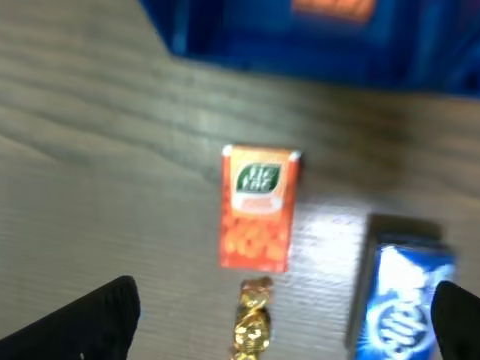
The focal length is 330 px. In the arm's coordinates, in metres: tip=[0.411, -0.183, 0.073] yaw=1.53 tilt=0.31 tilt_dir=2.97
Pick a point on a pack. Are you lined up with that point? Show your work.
Pack: at (395, 299)
Going straight down, the gripper lands at: (282, 227)
Error right in the image ≈ 0.055 m
Error up in the image ≈ -0.031 m
Image right, in the arm's axes = (cos(yaw), sin(yaw)) = (cos(1.53), sin(1.53)) = (0.041, 0.999)
Image up, in the arm's axes = (-sin(yaw), cos(yaw)) = (-0.999, 0.041)
Move = error right · image right + error up · image up = 0.055 · (0.041, 0.999) + (-0.031) · (-0.999, 0.041) = (0.033, 0.054) m
Goal = tip + move = (0.411, -0.183) + (0.033, 0.054) = (0.444, -0.129) m
Distance to move = √(0.033² + 0.054²) = 0.063 m
Lined up (within 0.02 m)? 0.063 ≥ 0.02, so no
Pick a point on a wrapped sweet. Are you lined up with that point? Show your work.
Wrapped sweet: at (252, 322)
Going straight down, the gripper lands at: (282, 227)
Error right in the image ≈ -0.017 m
Error up in the image ≈ -0.059 m
Image right, in the arm's axes = (cos(yaw), sin(yaw)) = (cos(1.53), sin(1.53)) = (0.041, 0.999)
Image up, in the arm's axes = (-sin(yaw), cos(yaw)) = (-0.999, 0.041)
Move = error right · image right + error up · image up = -0.017 · (0.041, 0.999) + (-0.059) · (-0.999, 0.041) = (0.058, -0.019) m
Goal = tip + move = (0.411, -0.183) + (0.058, -0.019) = (0.469, -0.202) m
Distance to move = √(0.058² + (-0.019)²) = 0.061 m
Lined up (within 0.02 m)? 0.061 ≥ 0.02, so no
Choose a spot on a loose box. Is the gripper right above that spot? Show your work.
Loose box: at (256, 208)
Going straight down, the gripper lands at: (282, 227)
Error right in the image ≈ -0.013 m
Error up in the image ≈ 0.010 m
Image right, in the arm's axes = (cos(yaw), sin(yaw)) = (cos(1.53), sin(1.53)) = (0.041, 0.999)
Image up, in the arm's axes = (-sin(yaw), cos(yaw)) = (-0.999, 0.041)
Move = error right · image right + error up · image up = -0.013 · (0.041, 0.999) + 0.010 · (-0.999, 0.041) = (-0.011, -0.013) m
Goal = tip + move = (0.411, -0.183) + (-0.011, -0.013) = (0.400, -0.196) m
Distance to move = √((-0.011)² + (-0.013)²) = 0.017 m
Lined up (within 0.02 m)? 0.017 < 0.02, so yes
